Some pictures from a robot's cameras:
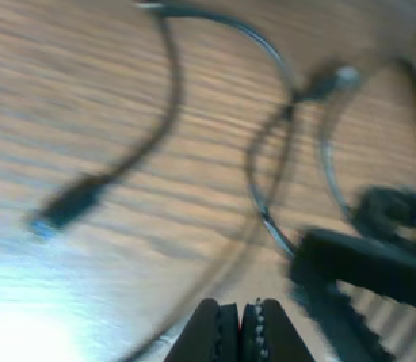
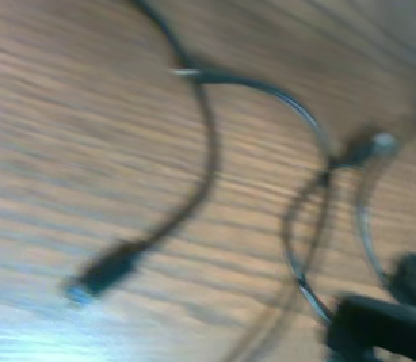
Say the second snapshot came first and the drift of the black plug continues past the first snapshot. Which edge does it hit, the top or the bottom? the top
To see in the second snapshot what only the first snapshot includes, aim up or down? down
